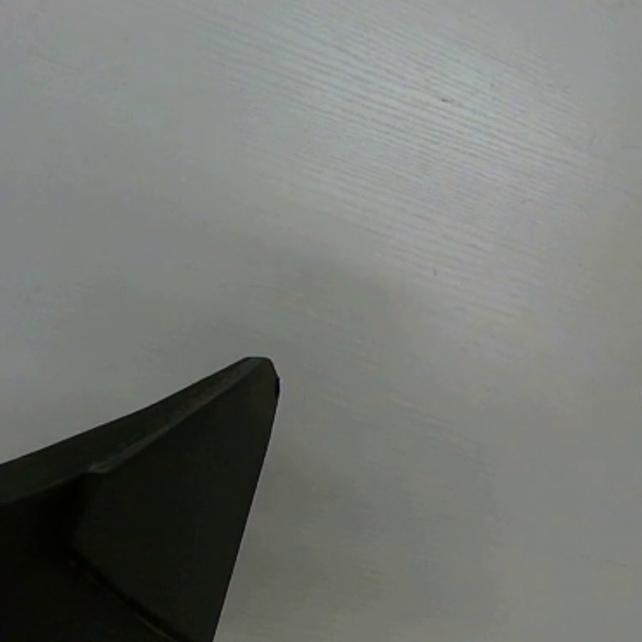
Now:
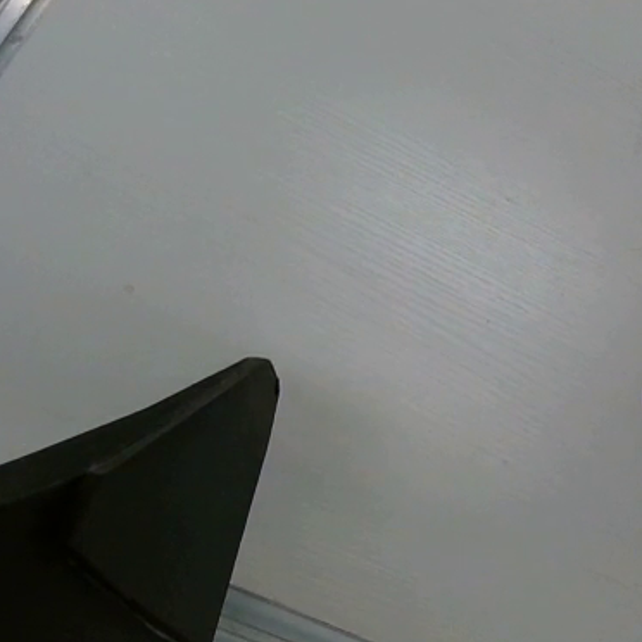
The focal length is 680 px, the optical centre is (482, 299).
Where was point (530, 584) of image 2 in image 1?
[522, 583]
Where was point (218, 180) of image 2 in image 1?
[26, 125]
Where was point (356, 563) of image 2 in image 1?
[302, 591]
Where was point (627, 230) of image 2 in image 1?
[614, 122]
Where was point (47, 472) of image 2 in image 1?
on the gripper
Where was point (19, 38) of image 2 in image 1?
out of view
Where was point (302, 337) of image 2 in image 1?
[186, 326]
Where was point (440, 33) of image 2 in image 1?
out of view
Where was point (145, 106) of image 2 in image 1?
out of view
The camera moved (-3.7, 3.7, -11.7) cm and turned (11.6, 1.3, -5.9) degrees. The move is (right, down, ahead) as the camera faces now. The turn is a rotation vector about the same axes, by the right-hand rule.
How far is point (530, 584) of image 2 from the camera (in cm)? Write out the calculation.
Match in image 1: (522, 583)
Lens distortion: small
Corrected for the turn = (522, 583) rotated by (-11.6, -1.3, 5.9) degrees = (470, 764)
Disparity in y = 764 − 584 = 180 px
Pixels from centre = 764 − 299 = 465 px
Depth = (focal length × move down − pixels from centre × move ahead) / disparity = (680 × 3.7 − 465 × (-11.7)) / 180 = (2516 − (-5440.5)) / 180 = 7956.5 / 180 = 44.2 cm
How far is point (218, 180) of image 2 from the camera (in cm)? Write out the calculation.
Match in image 1: (26, 125)
Lens distortion: small
Corrected for the turn = (26, 125) rotated by (-11.6, -1.3, 5.9) degrees = (34, 219)
Disparity in x = 34 − 218 = -184 px
Pixels from centre = 34 − 482 = -448 px
Depth = (focal length × move right − pixels from centre × move ahead) / disparity = (680 × (-3.7) − (-448) × (-11.7)) / (-184) = (-2516 − 5241.6) / (-184) = -7757.6 / (-184) = 42.2 cm
